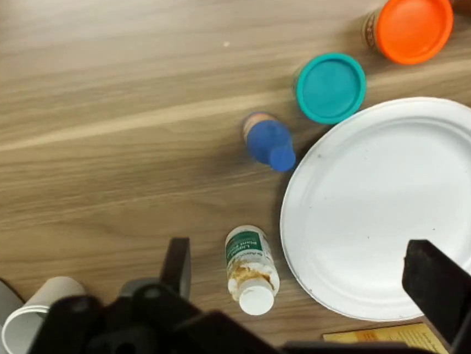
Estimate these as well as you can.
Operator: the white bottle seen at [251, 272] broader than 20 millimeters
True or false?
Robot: True.
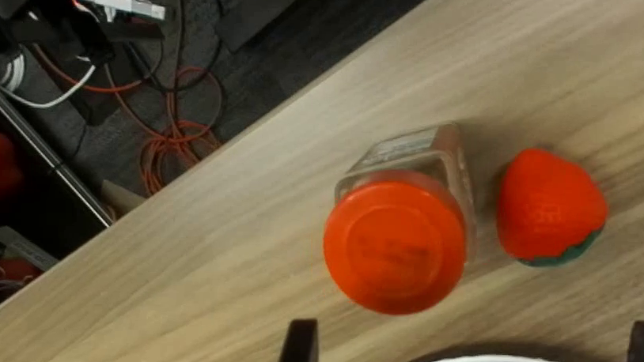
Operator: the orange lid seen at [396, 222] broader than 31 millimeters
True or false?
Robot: True.
